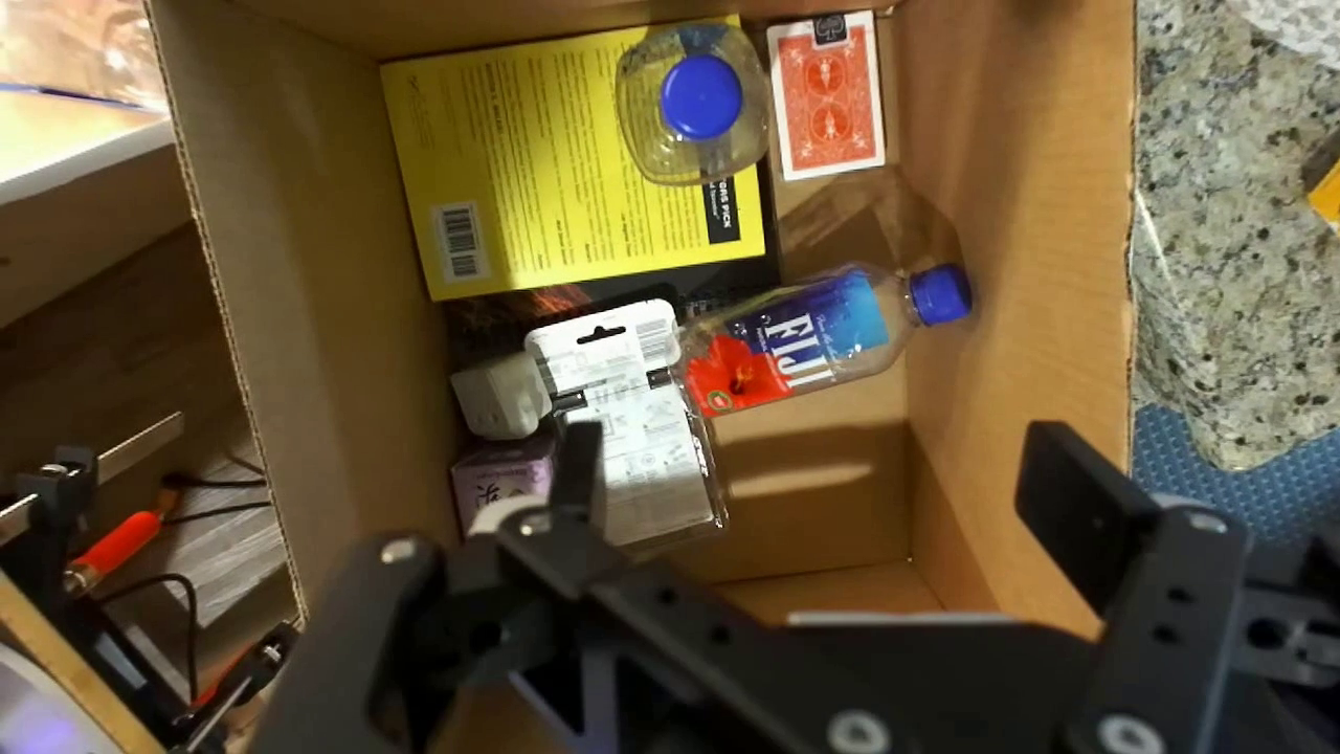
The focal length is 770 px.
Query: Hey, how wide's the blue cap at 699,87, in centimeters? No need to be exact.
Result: 3 cm.
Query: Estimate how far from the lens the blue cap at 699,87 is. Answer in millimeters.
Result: 282 mm.
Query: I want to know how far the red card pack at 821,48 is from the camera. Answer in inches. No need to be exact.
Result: 19 in.
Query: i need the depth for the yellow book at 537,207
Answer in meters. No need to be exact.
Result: 0.46 m.
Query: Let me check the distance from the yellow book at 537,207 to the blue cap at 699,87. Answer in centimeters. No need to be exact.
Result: 20 cm.
